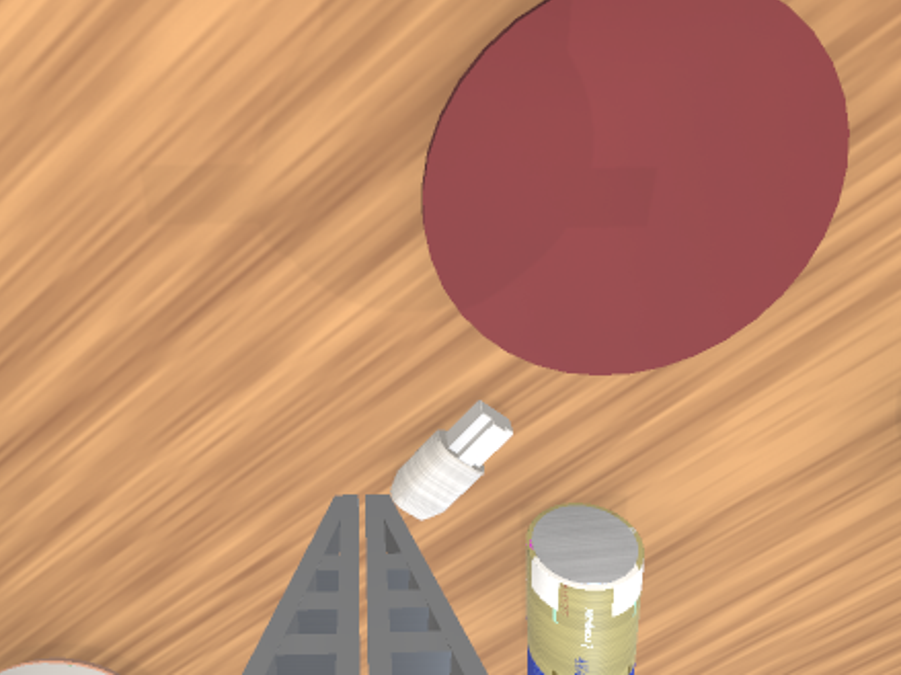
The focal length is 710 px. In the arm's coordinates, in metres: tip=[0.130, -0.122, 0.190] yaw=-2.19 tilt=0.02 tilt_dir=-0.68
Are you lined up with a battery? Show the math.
Battery: at (583, 591)
Going straight down, the gripper lands at: (358, 244)
Offset right in the image ≈ 0.060 m
Offset up in the image ≈ -0.089 m
Image right, in the arm's axes = (cos(yaw), sin(yaw)) = (cos(-2.19), sin(-2.19)) = (-0.580, -0.814)
Image up, in the arm's axes = (-sin(yaw), cos(yaw)) = (0.814, -0.580)
Move = offset right × image right + offset up × image up = 0.060 × (-0.580, -0.814) + (-0.089) × (0.814, -0.580) = (-0.107, 0.003) m
Goal = tip + move = (0.130, -0.122) + (-0.107, 0.003) = (0.023, -0.119) m
Length of the move = √((-0.107)² + 0.003²) = 0.107 m
Lined up (within 0.02 m)? 0.107 ≥ 0.02, so no
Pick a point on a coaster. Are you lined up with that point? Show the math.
Coaster: at (635, 171)
Going straight down, the gripper lands at: (358, 244)
Offset right in the image ≈ 0.067 m
Offset up in the image ≈ 0.020 m
Image right, in the arm's axes = (cos(yaw), sin(yaw)) = (cos(-2.19), sin(-2.19)) = (-0.580, -0.814)
Image up, in the arm's axes = (-sin(yaw), cos(yaw)) = (0.814, -0.580)
Move = offset right × image right + offset up × image up = 0.067 × (-0.580, -0.814) + 0.020 × (0.814, -0.580) = (-0.023, -0.066) m
Goal = tip + move = (0.130, -0.122) + (-0.023, -0.066) = (0.107, -0.188) m
Length of the move = √((-0.023)² + (-0.066)²) = 0.070 m
Lined up (within 0.02 m)? 0.070 ≥ 0.02, so no
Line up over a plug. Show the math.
Plug: at (450, 462)
Going straight down, the gripper lands at: (358, 244)
Offset right in the image ≈ 0.025 m
Offset up in the image ≈ -0.061 m
Image right, in the arm's axes = (cos(yaw), sin(yaw)) = (cos(-2.19), sin(-2.19)) = (-0.580, -0.814)
Image up, in the arm's axes = (-sin(yaw), cos(yaw)) = (0.814, -0.580)
Move = offset right × image right + offset up × image up = 0.025 × (-0.580, -0.814) + (-0.061) × (0.814, -0.580) = (-0.064, 0.015) m
Goal = tip + move = (0.130, -0.122) + (-0.064, 0.015) = (0.066, -0.107) m
Length of the move = √((-0.064)² + 0.015²) = 0.066 m
Lined up already (within 0.02 m)? 0.066 ≥ 0.02, so no
